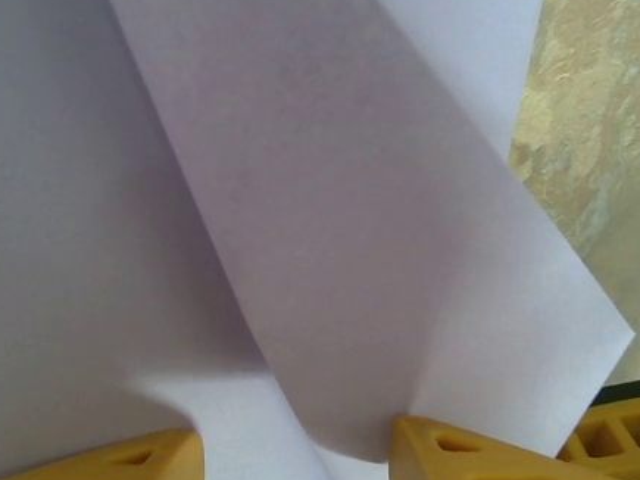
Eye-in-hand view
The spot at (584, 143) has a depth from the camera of 12.1 centimetres.
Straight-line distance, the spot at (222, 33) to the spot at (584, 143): 8.6 centimetres.
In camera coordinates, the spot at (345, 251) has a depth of 8.5 centimetres.
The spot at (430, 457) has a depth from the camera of 7.7 centimetres.
